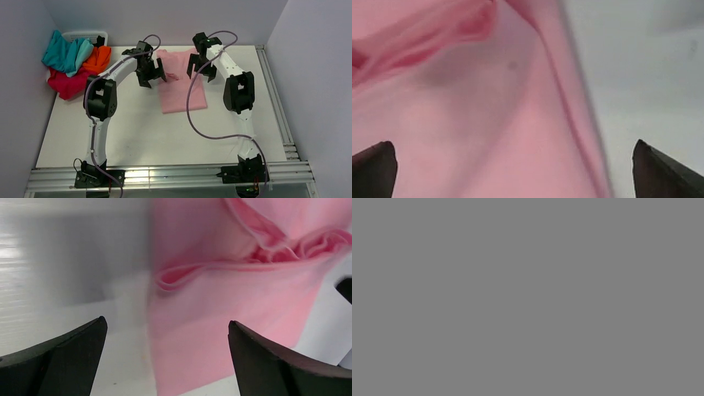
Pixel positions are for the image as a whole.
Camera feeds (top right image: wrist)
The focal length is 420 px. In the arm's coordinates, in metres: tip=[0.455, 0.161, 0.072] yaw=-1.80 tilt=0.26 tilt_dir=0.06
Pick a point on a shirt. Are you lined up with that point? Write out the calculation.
Shirt: at (445, 145)
Where the gripper would land: (525, 75)
Offset right in the image ≈ -0.043 m
Offset up in the image ≈ -0.046 m
Image right, in the arm's axes = (cos(yaw), sin(yaw)) = (cos(-1.80), sin(-1.80)) = (-0.227, -0.974)
Image up, in the arm's axes = (-sin(yaw), cos(yaw)) = (0.974, -0.227)
Move = offset right × image right + offset up × image up = -0.043 × (-0.227, -0.974) + (-0.046) × (0.974, -0.227) = (-0.035, 0.052) m
New position = tip + move = (0.455, 0.161) + (-0.035, 0.052) = (0.420, 0.213) m
Distance to move = √((-0.035)² + 0.052²) = 0.063 m
Lined up (within 0.02 m)? 0.063 ≥ 0.02, so no
